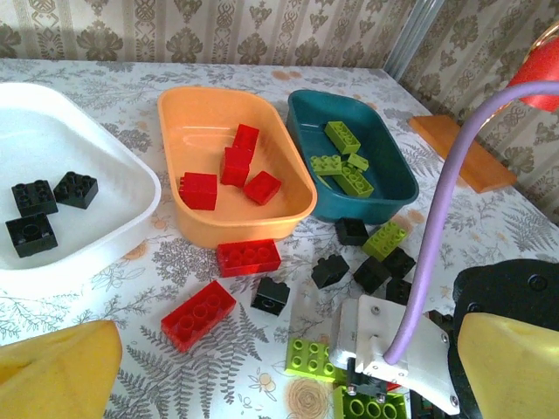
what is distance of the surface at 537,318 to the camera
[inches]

5.1 inches

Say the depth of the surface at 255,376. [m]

0.310 meters

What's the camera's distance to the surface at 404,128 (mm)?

714 millimeters

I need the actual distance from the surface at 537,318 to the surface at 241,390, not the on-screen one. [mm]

246 millimeters

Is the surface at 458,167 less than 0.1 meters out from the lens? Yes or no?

no

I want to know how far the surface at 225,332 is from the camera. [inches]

12.9 inches

